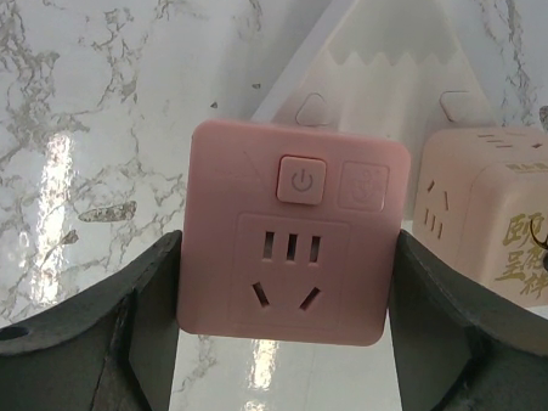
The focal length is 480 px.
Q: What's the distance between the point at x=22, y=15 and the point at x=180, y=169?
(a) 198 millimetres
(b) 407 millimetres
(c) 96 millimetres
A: c
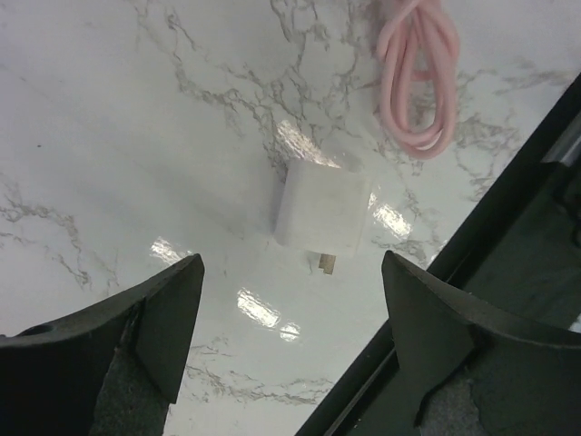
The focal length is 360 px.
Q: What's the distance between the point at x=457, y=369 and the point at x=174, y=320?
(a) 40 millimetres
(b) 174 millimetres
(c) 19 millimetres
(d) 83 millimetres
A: d
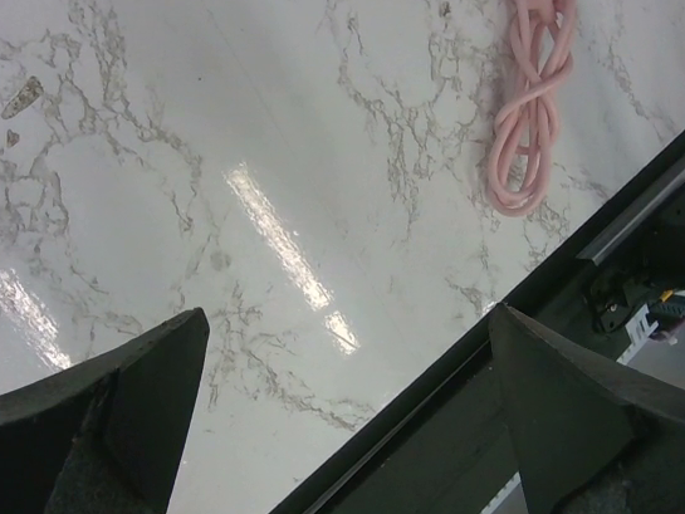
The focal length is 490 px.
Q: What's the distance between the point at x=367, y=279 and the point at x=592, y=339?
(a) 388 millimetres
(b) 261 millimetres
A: b
